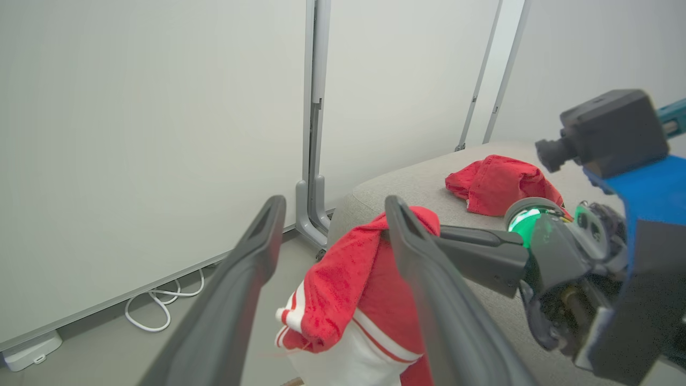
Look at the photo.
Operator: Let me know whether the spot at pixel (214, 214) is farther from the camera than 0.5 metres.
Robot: Yes
